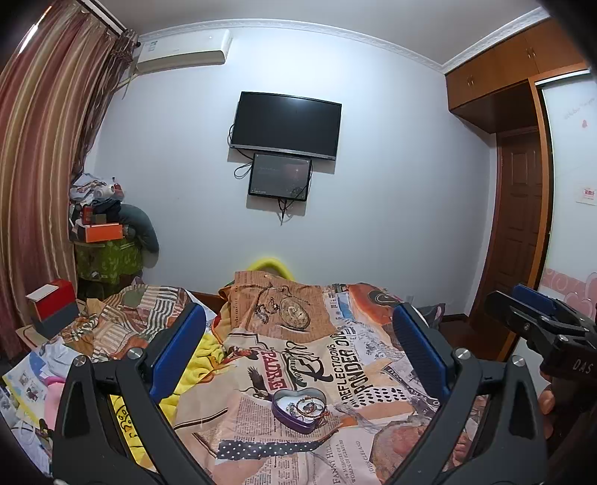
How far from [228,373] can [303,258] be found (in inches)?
51.14

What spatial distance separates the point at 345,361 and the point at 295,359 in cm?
12.7

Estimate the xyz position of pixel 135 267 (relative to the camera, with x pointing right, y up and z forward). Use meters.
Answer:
(-1.246, -0.205, 1.416)

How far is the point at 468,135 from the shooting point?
162.0cm

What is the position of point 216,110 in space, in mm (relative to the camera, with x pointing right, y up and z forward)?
(-620, 975, 1434)

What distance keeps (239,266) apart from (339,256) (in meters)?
0.75

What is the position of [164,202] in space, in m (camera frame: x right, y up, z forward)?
(-1.024, 0.291, 1.511)

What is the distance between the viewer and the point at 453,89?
4.640 feet

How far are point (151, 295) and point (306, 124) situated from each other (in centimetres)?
142.3

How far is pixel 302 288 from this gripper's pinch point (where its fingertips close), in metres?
0.90

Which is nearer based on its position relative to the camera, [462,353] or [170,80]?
[462,353]

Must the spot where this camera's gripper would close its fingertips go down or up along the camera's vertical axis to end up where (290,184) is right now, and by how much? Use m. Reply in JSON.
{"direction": "up", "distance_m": 0.411}

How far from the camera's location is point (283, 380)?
1.414ft

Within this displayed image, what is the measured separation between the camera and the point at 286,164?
148.0cm

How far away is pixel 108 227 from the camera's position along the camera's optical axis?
107.4 cm

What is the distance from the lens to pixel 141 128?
54.61 inches

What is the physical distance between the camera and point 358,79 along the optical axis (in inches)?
57.82

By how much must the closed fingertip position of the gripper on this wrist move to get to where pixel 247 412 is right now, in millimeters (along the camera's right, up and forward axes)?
(-94, -275, 191)

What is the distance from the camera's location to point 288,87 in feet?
4.75

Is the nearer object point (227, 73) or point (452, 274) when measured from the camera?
point (227, 73)

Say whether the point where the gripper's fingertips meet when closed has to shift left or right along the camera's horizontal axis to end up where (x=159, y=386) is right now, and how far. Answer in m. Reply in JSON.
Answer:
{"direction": "left", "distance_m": 0.056}

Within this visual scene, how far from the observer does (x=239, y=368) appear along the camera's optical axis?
1.391 ft

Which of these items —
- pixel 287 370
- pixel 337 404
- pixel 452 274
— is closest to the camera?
pixel 337 404

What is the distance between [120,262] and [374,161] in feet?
6.46

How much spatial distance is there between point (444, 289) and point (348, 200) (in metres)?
1.32

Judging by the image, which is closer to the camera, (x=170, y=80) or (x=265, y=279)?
(x=265, y=279)

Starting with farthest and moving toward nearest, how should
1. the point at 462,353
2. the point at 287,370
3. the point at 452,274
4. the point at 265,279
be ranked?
1. the point at 452,274
2. the point at 265,279
3. the point at 287,370
4. the point at 462,353
